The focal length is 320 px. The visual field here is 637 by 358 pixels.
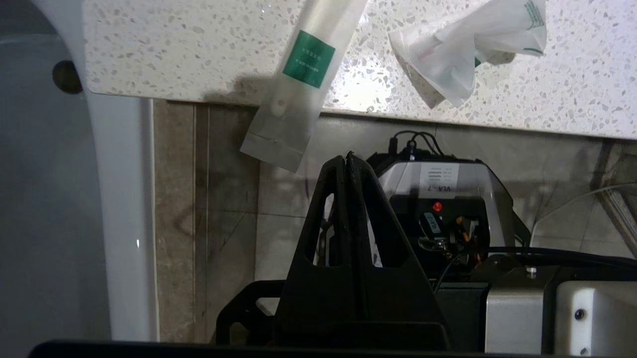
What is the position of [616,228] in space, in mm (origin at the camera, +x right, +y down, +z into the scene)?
(1011, 158, 1083)

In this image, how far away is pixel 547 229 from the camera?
108.1 centimetres

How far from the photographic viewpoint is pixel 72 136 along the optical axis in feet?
2.671

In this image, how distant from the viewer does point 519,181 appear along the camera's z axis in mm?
1045

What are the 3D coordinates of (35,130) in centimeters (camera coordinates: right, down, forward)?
(-71.5, -13.1, 81.3)

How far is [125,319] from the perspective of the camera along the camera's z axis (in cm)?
51.8

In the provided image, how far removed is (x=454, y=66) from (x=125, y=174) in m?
0.455

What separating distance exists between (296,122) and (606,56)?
215 millimetres

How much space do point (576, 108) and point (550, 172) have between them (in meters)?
1.000

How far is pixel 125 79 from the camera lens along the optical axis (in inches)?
8.53

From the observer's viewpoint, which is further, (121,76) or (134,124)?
(134,124)

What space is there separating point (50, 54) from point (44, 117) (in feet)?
0.500

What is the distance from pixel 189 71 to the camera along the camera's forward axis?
216 mm

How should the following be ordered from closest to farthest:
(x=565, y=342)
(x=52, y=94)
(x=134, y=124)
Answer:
1. (x=565, y=342)
2. (x=134, y=124)
3. (x=52, y=94)

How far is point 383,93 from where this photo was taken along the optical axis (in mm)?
220

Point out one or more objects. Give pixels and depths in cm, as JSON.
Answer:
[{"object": "toothbrush packet", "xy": [303, 74], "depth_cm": 20.9}]

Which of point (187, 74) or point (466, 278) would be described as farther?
point (466, 278)

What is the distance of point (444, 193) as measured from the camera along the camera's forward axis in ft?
2.777
